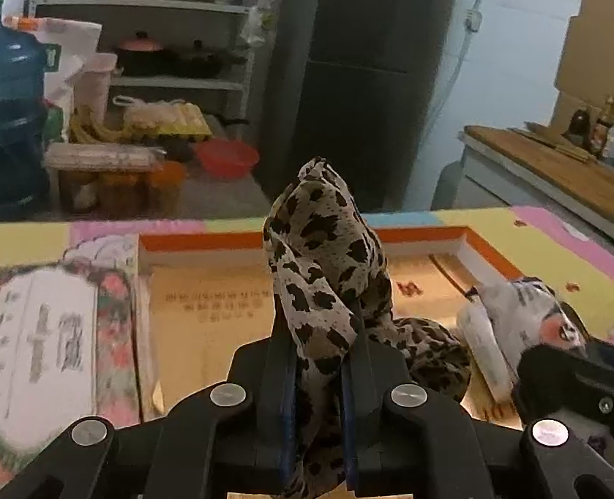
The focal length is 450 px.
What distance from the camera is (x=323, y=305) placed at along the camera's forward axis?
103 millimetres

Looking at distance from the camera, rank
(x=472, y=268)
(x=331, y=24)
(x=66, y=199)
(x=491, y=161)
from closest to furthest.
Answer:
(x=472, y=268)
(x=66, y=199)
(x=491, y=161)
(x=331, y=24)

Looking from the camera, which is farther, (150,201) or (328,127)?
(328,127)

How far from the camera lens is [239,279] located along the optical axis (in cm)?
33.8

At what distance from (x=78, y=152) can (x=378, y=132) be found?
1537 mm

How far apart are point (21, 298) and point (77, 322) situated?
0.037 meters

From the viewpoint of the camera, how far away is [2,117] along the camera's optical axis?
2.387ft

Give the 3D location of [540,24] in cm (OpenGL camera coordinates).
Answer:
(94.2, 87.8, -147.5)

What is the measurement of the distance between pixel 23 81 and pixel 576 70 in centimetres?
172.0

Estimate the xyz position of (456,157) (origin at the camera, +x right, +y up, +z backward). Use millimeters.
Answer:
(715, 429, -2051)

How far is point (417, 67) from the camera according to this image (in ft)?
6.514

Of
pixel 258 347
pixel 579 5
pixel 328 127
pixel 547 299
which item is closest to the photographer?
pixel 258 347

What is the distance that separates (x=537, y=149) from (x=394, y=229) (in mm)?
1013

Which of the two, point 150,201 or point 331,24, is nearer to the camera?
point 150,201

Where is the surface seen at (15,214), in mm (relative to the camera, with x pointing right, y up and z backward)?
(-630, 56, -829)

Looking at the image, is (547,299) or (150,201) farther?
(150,201)

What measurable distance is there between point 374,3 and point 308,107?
54.5cm

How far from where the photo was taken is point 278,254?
110 millimetres

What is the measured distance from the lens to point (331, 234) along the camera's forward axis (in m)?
0.119

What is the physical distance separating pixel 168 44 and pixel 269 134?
66.9 cm

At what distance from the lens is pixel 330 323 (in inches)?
3.84

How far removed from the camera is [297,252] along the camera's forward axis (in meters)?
0.117

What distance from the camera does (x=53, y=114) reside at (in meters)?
1.037
